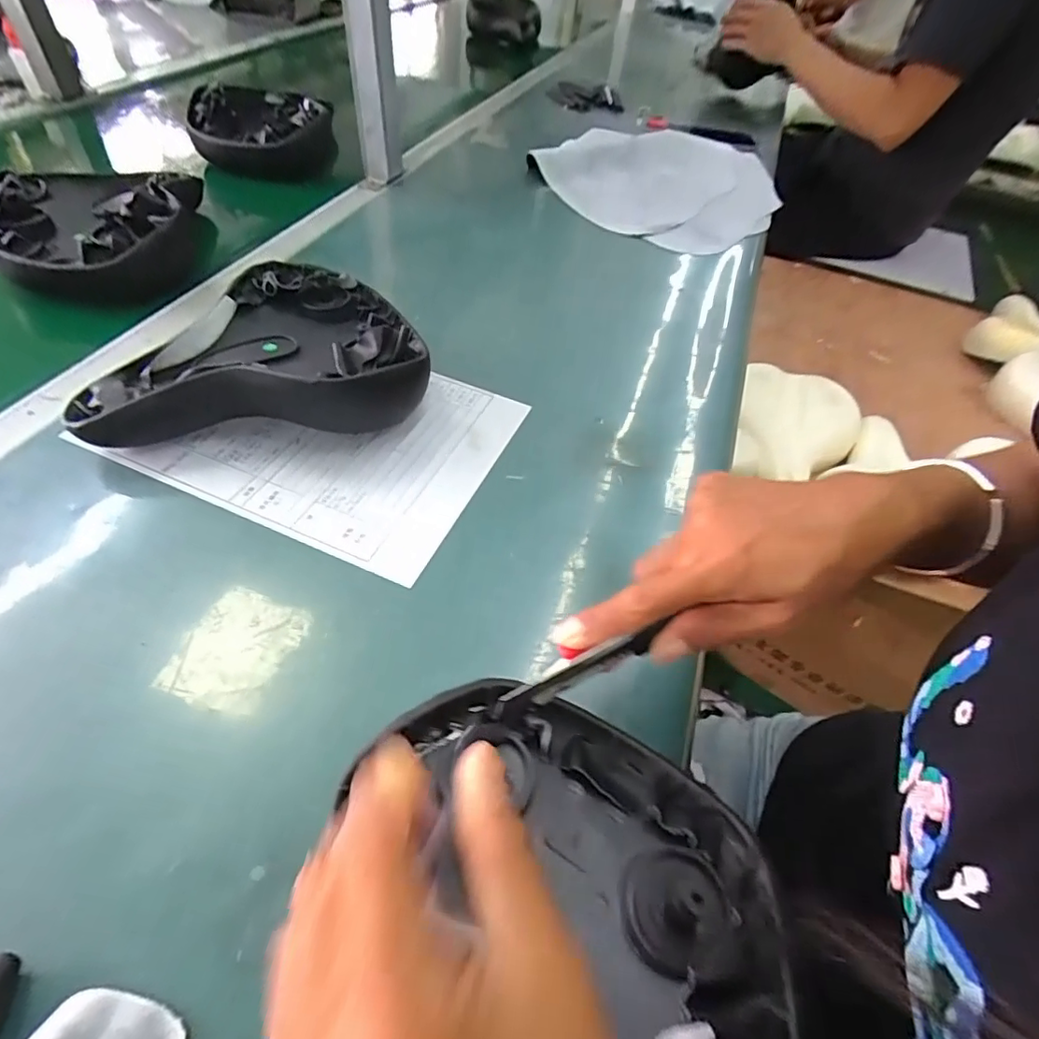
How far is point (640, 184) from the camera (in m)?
0.776
